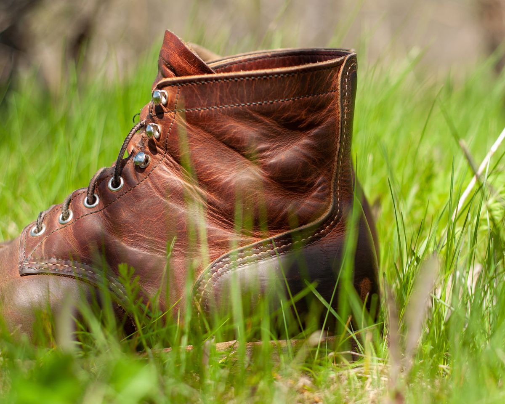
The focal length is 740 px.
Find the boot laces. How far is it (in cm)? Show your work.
Position in the image: (91, 186)
Edge pixels: (35, 235), (145, 125)
Apparent size = √((145 − 35)² + (235 − 125)²) = 156 px
Actual size ≈ 10.0 cm
Distance = focal length × actual size ÷ apparent size = 740 × 10.0 ÷ 156 = 47.4 cm
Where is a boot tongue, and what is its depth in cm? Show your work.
Position in the image: (174, 68)
Edge pixels: (127, 149), (187, 47)
Apparent size = √((187 − 127)² + (149 − 47)²) = 118 px
Actual size ≈ 7.3 cm
Distance = focal length × actual size ÷ apparent size = 740 × 7.3 ÷ 118 = 45.8 cm
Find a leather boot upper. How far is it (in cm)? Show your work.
Position in the image: (217, 175)
Edge pixels: (20, 273), (353, 91)
Apparent size = √((353 − 20)² + (273 − 91)²) = 379 px
Actual size ≈ 23.3 cm
Distance = focal length × actual size ÷ apparent size = 740 × 23.3 ÷ 379 = 45.5 cm
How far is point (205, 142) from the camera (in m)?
0.452
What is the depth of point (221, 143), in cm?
45.1
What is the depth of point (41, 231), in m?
0.478
